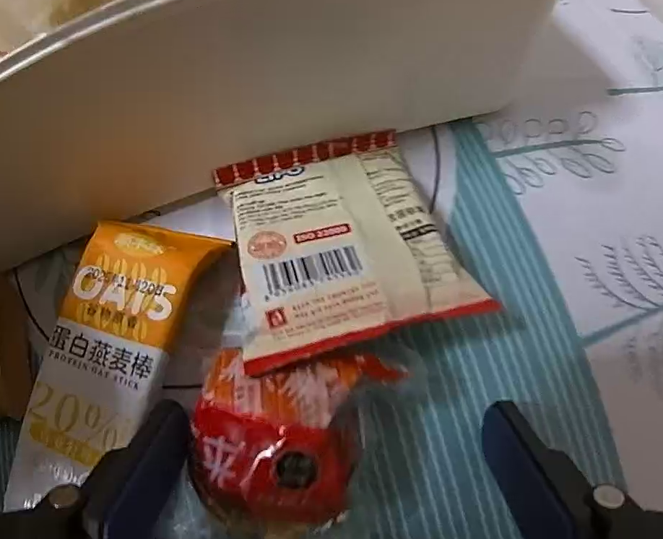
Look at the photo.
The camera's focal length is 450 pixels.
farthest of point column 48, row 449 and point column 71, row 6: Point column 48, row 449.
point column 568, row 442-to-point column 659, row 107 depth gap: 6.4 cm.
point column 461, row 401 depth (from camera): 12.5 cm.
point column 562, row 492 vs point column 348, row 96 closest: Point column 562, row 492.
point column 562, row 492 to point column 461, row 401 dist: 5.5 cm.
